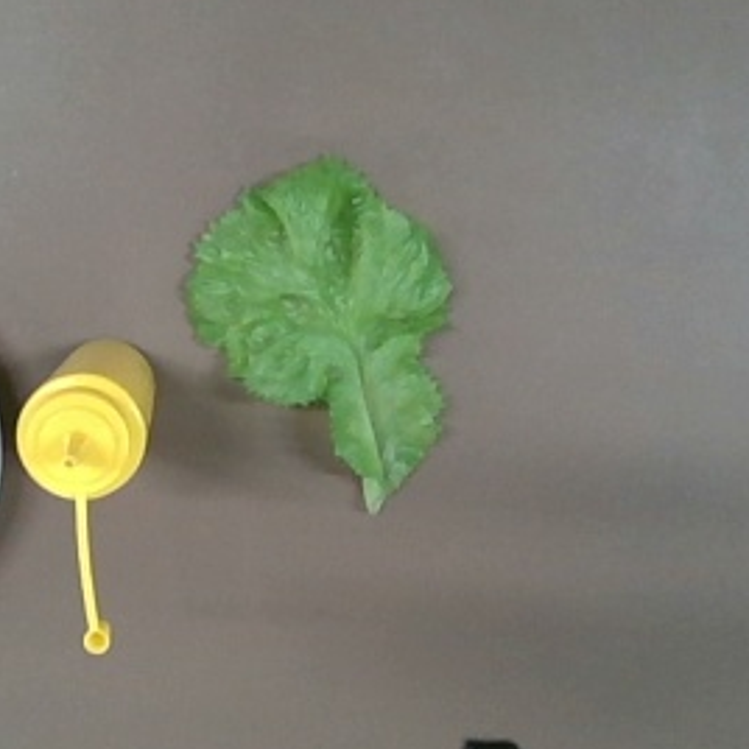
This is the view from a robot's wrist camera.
(1) Which half of the picture (right or left) would you mask so that the yellow squeeze bottle @ x=85, y=423 stays visible?
Solution: right
(2) After turning this image a quarter turn counterclockwise, is the lettuce leaf below or above the yellow squeeze bottle @ x=85, y=423?
Solution: above
(3) A graduated filter darkens the photo progressively toward its top edge. Which of the lettuce leaf or the yellow squeeze bottle @ x=85, y=423 gets darkened more?
Solution: the lettuce leaf
(4) If this image were a map with north pointing up, which of the lettuce leaf or the yellow squeeze bottle @ x=85, y=423 would lie further north?
Solution: the lettuce leaf
